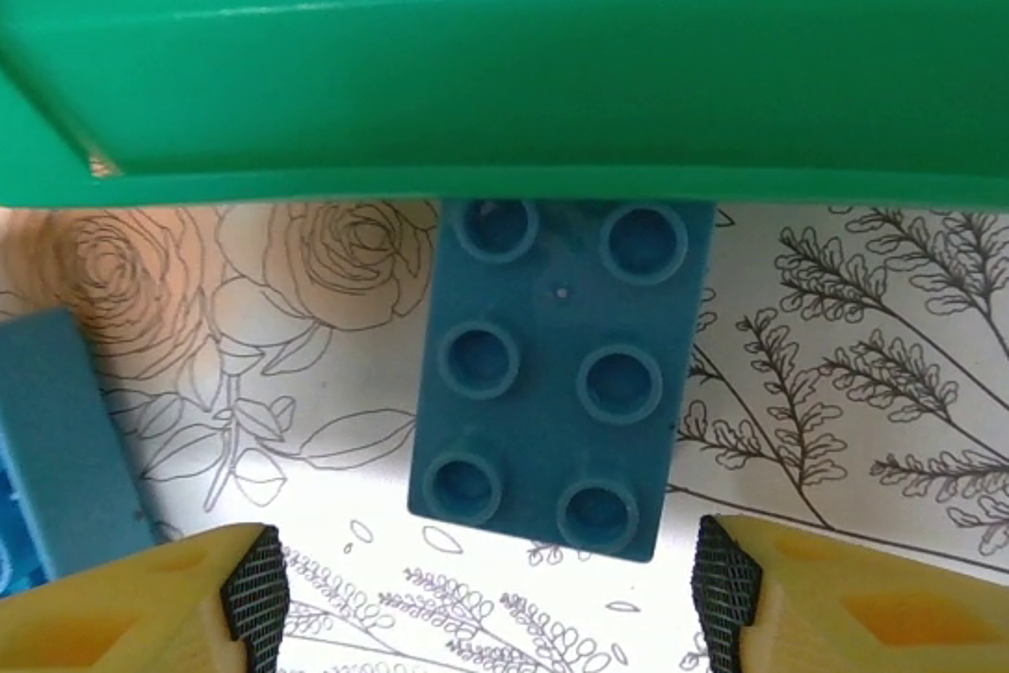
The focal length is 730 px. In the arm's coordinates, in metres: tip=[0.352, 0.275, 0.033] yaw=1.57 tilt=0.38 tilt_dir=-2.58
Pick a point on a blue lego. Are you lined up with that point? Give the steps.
Blue lego: pixel (560, 374)
Going straight down, the gripper lands at: (490, 553)
Error right in the image: about 0.009 m
Error up in the image: about 0.025 m
Image right, in the arm's axes = (cos(yaw), sin(yaw)) = (cos(1.57), sin(1.57)) = (0.001, 1.000)
Image up, in the arm's axes = (-sin(yaw), cos(yaw)) = (-1.000, 0.001)
Move = error right * image right + error up * image up = 0.009 * (0.001, 1.000) + 0.025 * (-1.000, 0.001) = (-0.025, 0.009) m
Goal = tip + move = (0.352, 0.275) + (-0.025, 0.009) = (0.327, 0.284) m
Length of the move = sqrt((-0.025)^2 + 0.009^2) = 0.027 m
Lined up (within 0.02 m)? 0.027 >= 0.02, so no
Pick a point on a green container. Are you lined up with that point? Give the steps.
Green container: pixel (476, 54)
Going straight down, the gripper lands at: (490, 553)
Error right in the image: about 0.005 m
Error up in the image: about 0.058 m
Image right, in the arm's axes = (cos(yaw), sin(yaw)) = (cos(1.57), sin(1.57)) = (0.001, 1.000)
Image up, in the arm's axes = (-sin(yaw), cos(yaw)) = (-1.000, 0.001)
Move = error right * image right + error up * image up = 0.005 * (0.001, 1.000) + 0.058 * (-1.000, 0.001) = (-0.058, 0.005) m
Goal = tip + move = (0.352, 0.275) + (-0.058, 0.005) = (0.294, 0.280) m
Length of the move = sqrt((-0.058)^2 + 0.005^2) = 0.058 m
Lined up (within 0.02 m)? 0.058 >= 0.02, so no
